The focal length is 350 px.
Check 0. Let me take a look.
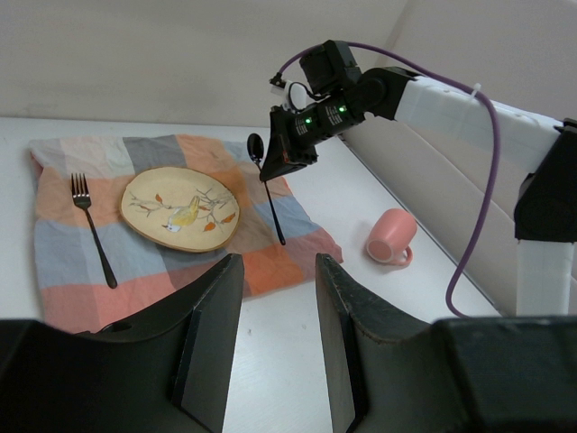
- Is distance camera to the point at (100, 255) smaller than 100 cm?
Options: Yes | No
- Yes
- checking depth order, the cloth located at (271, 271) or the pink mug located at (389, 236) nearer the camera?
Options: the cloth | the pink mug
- the cloth
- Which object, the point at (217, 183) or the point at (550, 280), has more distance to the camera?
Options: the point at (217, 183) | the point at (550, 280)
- the point at (217, 183)
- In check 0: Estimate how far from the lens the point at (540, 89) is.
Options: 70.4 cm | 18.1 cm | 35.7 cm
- 70.4 cm
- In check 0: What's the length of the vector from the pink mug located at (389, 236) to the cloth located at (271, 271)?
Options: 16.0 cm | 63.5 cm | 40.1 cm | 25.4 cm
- 25.4 cm
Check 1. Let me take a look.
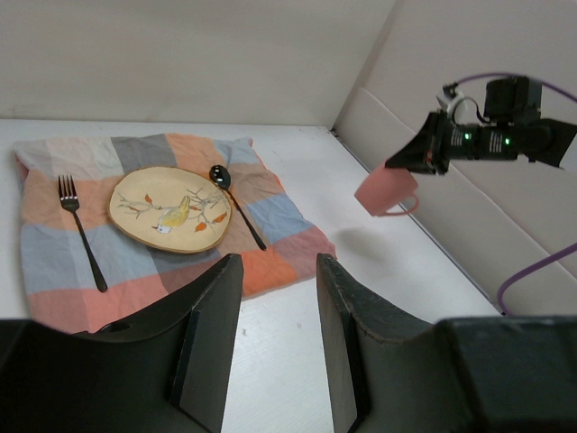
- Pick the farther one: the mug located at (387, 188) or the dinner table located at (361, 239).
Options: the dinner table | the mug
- the dinner table
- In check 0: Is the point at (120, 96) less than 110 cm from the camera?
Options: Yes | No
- Yes
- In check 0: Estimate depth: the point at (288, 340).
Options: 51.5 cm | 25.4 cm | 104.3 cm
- 51.5 cm
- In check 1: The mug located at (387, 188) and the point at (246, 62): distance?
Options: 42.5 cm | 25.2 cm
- 42.5 cm
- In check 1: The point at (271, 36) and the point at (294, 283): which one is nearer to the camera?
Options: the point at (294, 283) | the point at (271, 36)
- the point at (294, 283)
